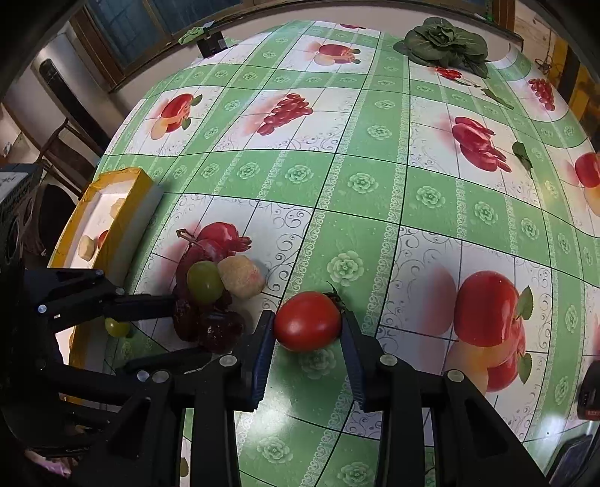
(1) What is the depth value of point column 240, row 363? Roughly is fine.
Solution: It's 8cm away.
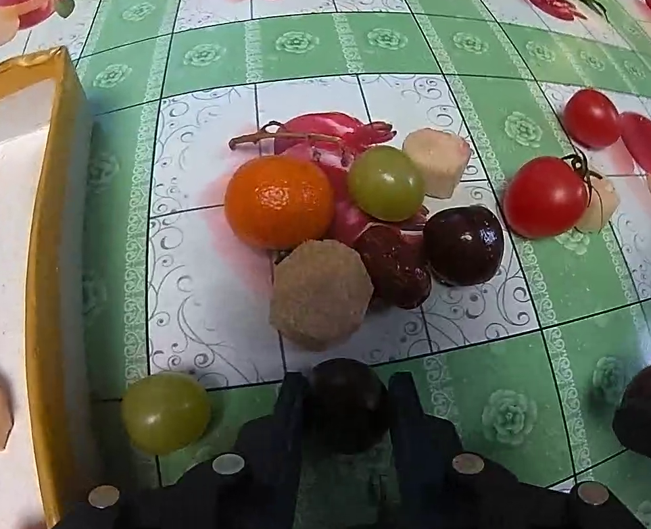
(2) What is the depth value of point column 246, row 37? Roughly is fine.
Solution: It's 20cm away.
